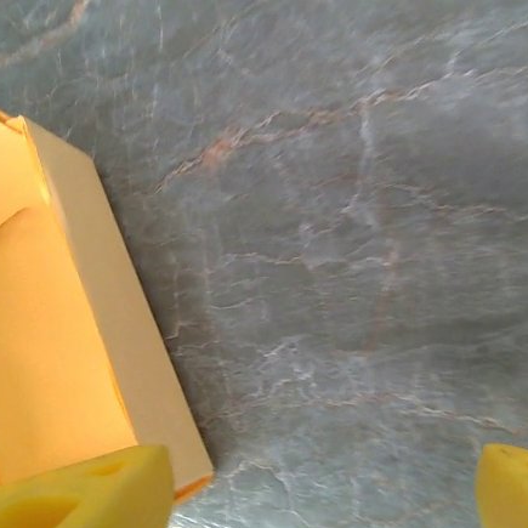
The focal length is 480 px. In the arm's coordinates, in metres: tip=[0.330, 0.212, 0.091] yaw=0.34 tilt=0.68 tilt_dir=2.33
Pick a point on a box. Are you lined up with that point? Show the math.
Box: pixel (52, 375)
Going straight down, the gripper lands at: (391, 422)
Offset right in the picture ≈ -0.146 m
Offset up in the picture ≈ 0.014 m
Picture right, in the arm's axes = (cos(yaw), sin(yaw)) = (cos(0.34), sin(0.34)) = (0.943, 0.333)
Picture up, in the arm's axes = (-sin(yaw), cos(yaw)) = (-0.333, 0.943)
Move = offset right * picture right + offset up * picture up = -0.146 * (0.943, 0.333) + 0.014 * (-0.333, 0.943) = (-0.142, -0.035) m
Target = tip + move = (0.330, 0.212) + (-0.142, -0.035) = (0.188, 0.177) m
Distance to move = sqrt((-0.142)^2 + (-0.035)^2) = 0.146 m
Lined up (within 0.02 m)? 0.146 >= 0.02, so no
